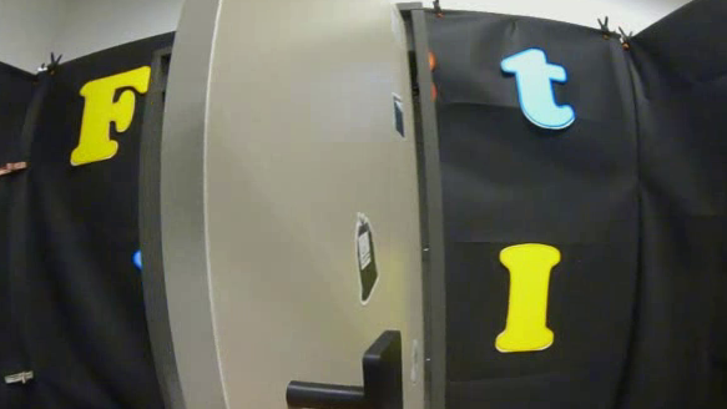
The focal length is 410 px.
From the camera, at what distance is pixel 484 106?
86.9 cm

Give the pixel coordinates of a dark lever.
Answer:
(324, 395)

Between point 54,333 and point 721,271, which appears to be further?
point 54,333

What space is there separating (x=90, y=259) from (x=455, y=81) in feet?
3.268

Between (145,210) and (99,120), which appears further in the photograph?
(99,120)

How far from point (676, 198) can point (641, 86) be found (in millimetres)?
343

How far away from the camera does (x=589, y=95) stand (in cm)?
85.0

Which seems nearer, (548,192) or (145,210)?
(145,210)

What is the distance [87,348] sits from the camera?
2.647 feet

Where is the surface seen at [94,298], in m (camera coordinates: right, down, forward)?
(-0.673, 0.234, 0.831)

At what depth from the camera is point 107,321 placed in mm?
822

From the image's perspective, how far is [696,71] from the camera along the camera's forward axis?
0.635 m

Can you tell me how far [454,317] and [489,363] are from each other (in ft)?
0.493

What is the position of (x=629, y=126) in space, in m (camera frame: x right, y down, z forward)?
(0.633, -0.246, 0.830)

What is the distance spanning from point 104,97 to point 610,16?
1.405m

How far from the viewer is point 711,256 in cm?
60.2

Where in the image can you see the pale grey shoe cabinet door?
(302, 215)

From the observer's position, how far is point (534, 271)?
821 mm

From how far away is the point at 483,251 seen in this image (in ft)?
2.745
